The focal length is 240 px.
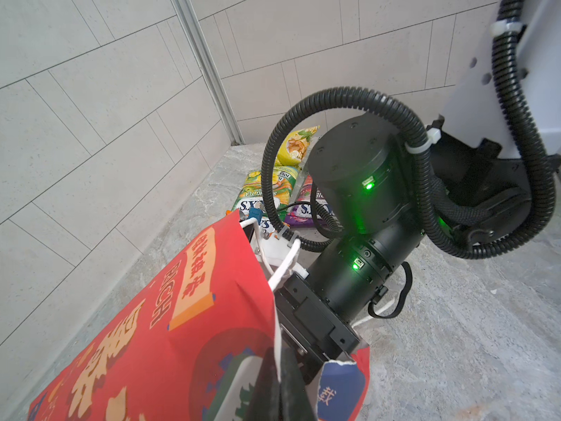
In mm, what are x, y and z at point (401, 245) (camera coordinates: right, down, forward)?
(88, 25, 171)

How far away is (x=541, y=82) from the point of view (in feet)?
0.403

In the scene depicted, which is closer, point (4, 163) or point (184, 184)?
point (4, 163)

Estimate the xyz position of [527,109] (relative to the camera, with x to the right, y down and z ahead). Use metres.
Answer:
(0.126, -0.048, 0.124)

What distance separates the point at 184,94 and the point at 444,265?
2.296 ft

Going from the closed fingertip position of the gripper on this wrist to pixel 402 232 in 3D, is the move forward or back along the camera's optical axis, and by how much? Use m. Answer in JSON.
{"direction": "forward", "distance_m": 0.078}

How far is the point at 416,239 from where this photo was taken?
0.176m

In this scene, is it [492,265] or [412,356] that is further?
[492,265]

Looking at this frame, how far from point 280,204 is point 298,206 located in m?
0.043

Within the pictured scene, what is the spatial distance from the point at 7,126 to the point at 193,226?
0.323 meters

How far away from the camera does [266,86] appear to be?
714mm

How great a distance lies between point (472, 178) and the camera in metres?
0.160

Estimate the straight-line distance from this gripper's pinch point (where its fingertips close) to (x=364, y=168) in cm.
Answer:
10.8

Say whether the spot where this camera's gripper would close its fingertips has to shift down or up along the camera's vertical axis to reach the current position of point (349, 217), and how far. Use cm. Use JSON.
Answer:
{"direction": "up", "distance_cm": 5.1}

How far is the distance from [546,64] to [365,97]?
3.47 inches

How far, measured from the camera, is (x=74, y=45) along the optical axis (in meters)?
0.438

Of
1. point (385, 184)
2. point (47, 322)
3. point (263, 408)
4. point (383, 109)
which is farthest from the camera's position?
point (47, 322)

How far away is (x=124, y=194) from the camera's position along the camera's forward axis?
518mm

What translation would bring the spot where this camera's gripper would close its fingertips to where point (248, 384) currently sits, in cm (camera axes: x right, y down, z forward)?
(-0.9, -0.1, -1.5)

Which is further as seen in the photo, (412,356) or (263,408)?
(412,356)

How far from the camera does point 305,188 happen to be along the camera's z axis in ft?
1.547

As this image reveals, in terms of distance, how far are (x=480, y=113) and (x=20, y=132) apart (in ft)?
1.932

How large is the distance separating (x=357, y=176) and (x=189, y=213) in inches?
20.42

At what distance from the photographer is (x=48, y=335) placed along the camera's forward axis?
396 mm

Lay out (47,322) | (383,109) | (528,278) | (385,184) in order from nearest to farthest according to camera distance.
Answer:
1. (383,109)
2. (385,184)
3. (528,278)
4. (47,322)

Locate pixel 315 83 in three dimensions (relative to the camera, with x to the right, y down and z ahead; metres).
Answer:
(0.094, -0.324, 0.663)

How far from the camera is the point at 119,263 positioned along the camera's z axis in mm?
504
